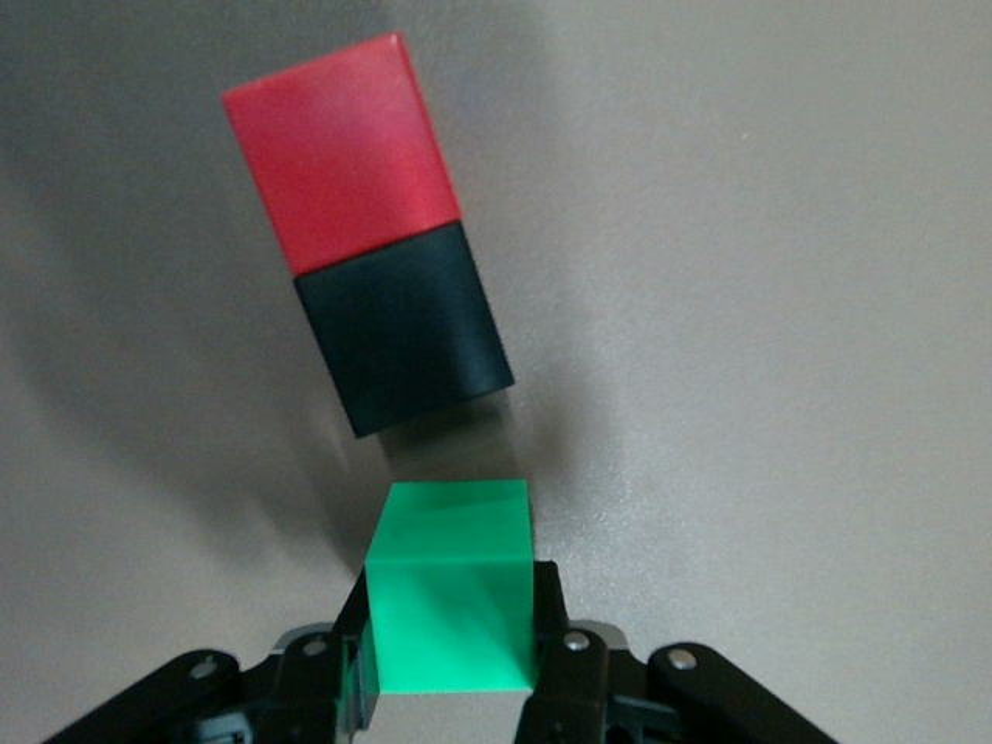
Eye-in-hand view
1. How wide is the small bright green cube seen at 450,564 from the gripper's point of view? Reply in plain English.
Probably around 0.033 m.
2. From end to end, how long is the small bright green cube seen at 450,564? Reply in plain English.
It's about 0.049 m long.
